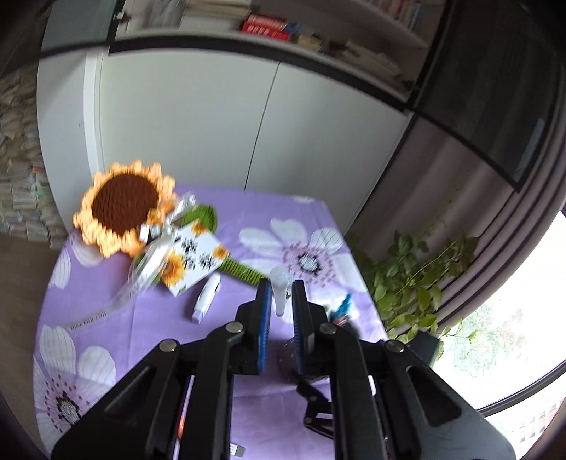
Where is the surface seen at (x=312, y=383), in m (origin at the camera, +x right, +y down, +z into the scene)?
(0.039, 0.204, 0.239)

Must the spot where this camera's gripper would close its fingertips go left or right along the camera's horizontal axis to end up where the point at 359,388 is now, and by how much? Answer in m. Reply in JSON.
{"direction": "right", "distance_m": 0.021}

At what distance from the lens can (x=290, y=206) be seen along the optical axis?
1.701 feet

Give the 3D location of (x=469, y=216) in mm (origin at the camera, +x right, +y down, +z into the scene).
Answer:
(605, -48, 516)

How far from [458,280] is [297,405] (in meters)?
0.66

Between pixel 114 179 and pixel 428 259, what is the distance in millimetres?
855

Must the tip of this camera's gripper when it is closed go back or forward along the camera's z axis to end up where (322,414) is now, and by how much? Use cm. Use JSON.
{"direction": "forward", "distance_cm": 3.2}

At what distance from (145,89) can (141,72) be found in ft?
0.18

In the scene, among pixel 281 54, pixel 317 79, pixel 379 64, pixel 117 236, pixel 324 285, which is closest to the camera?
pixel 117 236

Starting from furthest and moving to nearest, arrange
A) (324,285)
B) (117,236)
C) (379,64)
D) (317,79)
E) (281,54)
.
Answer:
(379,64) → (317,79) → (281,54) → (324,285) → (117,236)

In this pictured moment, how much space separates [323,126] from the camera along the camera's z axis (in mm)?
637

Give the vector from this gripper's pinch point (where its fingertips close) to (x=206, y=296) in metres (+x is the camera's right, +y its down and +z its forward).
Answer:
(-0.105, 0.053, 0.140)

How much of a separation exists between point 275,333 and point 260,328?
235mm

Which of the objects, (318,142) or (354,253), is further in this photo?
(354,253)

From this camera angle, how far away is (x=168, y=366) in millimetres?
53

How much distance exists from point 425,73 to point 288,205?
2.401 feet

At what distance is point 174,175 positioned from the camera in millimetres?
632

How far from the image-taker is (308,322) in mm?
82

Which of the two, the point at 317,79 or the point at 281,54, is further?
the point at 317,79

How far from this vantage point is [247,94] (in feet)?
1.68

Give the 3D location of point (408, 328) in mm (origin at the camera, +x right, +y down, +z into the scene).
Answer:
(428, 335, 602)

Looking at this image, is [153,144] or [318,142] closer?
[153,144]

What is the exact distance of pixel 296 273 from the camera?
0.38 metres

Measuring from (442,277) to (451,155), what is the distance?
1.384 feet

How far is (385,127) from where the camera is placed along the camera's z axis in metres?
0.67

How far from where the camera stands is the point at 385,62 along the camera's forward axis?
1.884 ft

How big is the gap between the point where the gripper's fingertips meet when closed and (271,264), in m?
0.25
